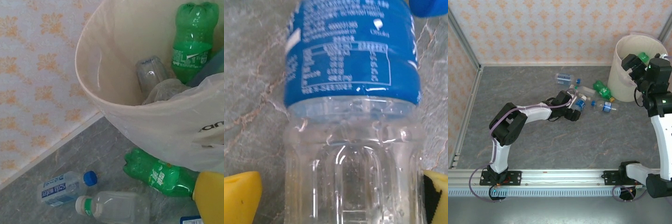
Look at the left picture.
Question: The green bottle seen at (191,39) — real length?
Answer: Around 12.0 cm long.

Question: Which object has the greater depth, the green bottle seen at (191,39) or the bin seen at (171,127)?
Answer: That would be the green bottle.

